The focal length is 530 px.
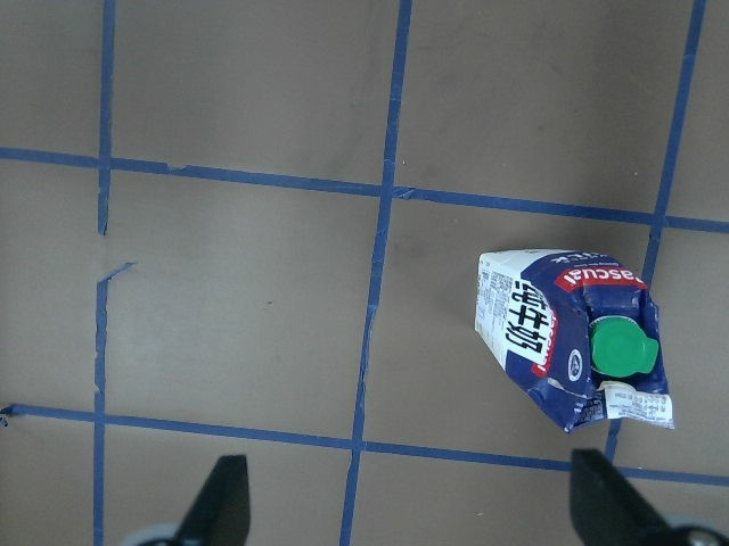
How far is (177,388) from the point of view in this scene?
0.489 meters

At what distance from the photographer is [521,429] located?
0.491 m

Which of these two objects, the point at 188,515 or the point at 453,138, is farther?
the point at 453,138

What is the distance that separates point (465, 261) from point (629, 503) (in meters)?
0.354

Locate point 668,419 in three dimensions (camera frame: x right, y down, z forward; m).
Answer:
(0.155, 0.078, 0.274)

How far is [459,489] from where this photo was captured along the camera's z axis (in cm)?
50.4

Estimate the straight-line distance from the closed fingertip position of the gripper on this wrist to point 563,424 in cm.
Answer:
15.7

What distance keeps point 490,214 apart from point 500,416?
0.189 m

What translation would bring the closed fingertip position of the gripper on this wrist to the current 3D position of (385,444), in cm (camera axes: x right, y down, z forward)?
(0.3, 10.5, 33.7)

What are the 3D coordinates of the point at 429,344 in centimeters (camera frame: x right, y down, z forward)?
(5.3, 6.8, 47.8)

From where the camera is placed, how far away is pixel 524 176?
45.0cm

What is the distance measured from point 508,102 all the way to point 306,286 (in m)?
0.233

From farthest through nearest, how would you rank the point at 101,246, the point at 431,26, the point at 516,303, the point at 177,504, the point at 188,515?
the point at 177,504, the point at 101,246, the point at 431,26, the point at 516,303, the point at 188,515

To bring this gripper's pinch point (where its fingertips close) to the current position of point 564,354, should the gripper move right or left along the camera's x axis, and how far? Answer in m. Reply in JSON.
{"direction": "right", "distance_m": 0.102}

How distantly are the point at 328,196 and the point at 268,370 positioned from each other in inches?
6.67

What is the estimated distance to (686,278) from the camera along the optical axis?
18.23 inches

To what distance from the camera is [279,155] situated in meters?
0.450

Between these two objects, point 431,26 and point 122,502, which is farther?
point 122,502

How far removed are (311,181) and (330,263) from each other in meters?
0.073

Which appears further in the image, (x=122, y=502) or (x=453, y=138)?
(x=122, y=502)

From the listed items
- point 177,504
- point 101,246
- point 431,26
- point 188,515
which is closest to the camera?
point 188,515

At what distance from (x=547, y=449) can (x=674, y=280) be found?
193mm

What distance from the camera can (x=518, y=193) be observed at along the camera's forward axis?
1.485 feet

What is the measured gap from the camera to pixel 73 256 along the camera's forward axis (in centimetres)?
46.8

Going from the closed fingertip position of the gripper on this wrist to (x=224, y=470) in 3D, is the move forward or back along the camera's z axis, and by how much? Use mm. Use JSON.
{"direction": "back", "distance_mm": 26}

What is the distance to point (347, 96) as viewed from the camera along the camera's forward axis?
0.440 m

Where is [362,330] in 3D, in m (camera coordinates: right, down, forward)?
(-0.008, 0.055, 0.476)
